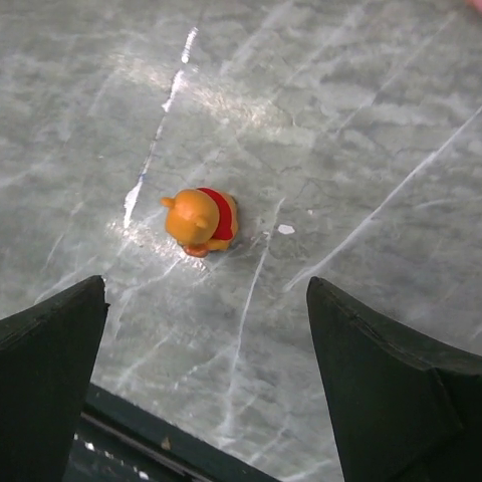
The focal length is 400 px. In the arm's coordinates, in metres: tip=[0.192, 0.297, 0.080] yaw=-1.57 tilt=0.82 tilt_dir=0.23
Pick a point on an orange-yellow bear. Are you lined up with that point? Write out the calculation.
Orange-yellow bear: at (202, 221)
Going straight down, the gripper lands at: (241, 262)
Error right in the image ≈ -0.008 m
Error up in the image ≈ 0.024 m
Image right, in the arm's axes = (cos(yaw), sin(yaw)) = (cos(-1.57), sin(-1.57)) = (0.001, -1.000)
Image up, in the arm's axes = (-sin(yaw), cos(yaw)) = (1.000, 0.001)
Move = error right · image right + error up · image up = -0.008 · (0.001, -1.000) + 0.024 · (1.000, 0.001) = (0.024, 0.008) m
New position = tip + move = (0.192, 0.297) + (0.024, 0.008) = (0.216, 0.305) m
Distance to move = √(0.024² + 0.008²) = 0.025 m
Lined up (within 0.02 m)? 0.025 ≥ 0.02, so no
